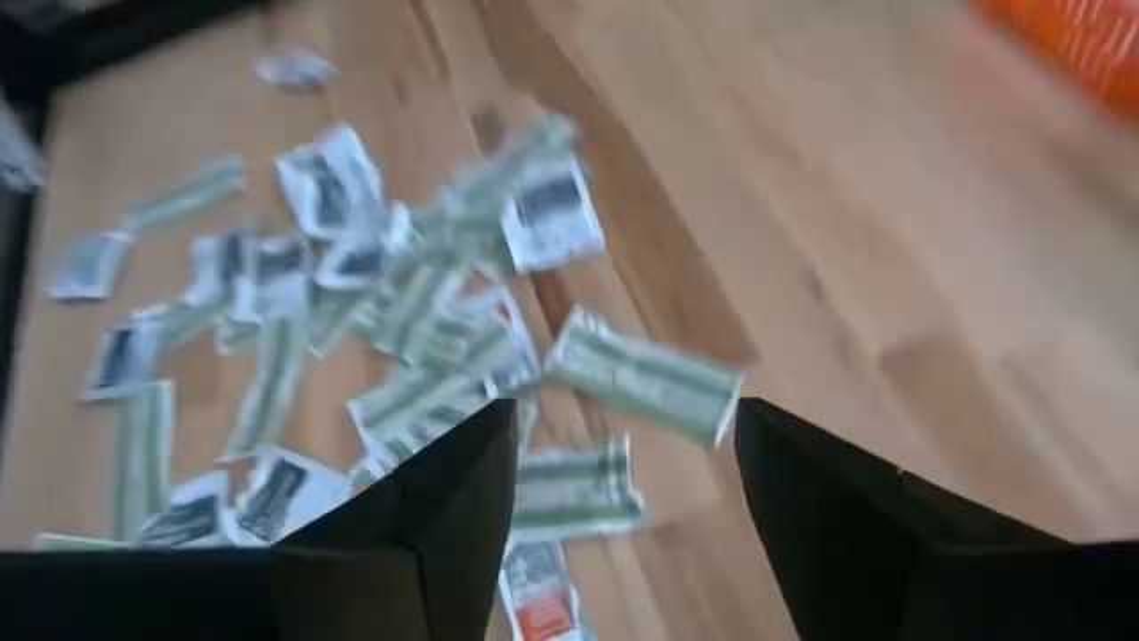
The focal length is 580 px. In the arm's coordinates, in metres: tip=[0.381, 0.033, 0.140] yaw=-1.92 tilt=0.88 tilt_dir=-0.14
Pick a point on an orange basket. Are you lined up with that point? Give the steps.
Orange basket: pixel (1093, 36)
Going straight down, the gripper lands at: (696, 533)
Error right in the image ≈ 0.212 m
Error up in the image ≈ 0.219 m
Image right, in the arm's axes = (cos(yaw), sin(yaw)) = (cos(-1.92), sin(-1.92)) = (-0.342, -0.940)
Image up, in the arm's axes = (-sin(yaw), cos(yaw)) = (0.940, -0.342)
Move = error right * image right + error up * image up = 0.212 * (-0.342, -0.940) + 0.219 * (0.940, -0.342) = (0.133, -0.274) m
Target = tip + move = (0.381, 0.033) + (0.133, -0.274) = (0.514, -0.241) m
Length of the move = sqrt(0.133^2 + (-0.274)^2) = 0.305 m
Lined up (within 0.02 m)? 0.305 >= 0.02, so no
